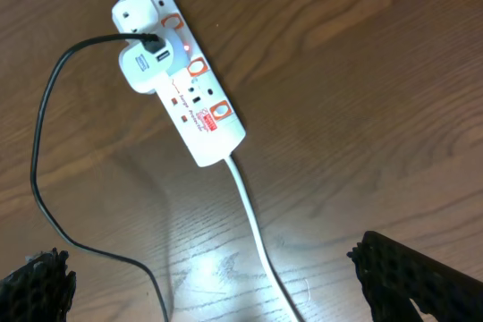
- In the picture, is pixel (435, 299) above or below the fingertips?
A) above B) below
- B)
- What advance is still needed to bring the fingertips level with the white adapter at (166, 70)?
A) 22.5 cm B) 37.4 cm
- A)
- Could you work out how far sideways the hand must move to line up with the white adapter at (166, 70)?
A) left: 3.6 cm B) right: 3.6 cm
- A)
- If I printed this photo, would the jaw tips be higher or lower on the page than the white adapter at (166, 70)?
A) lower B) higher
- A)
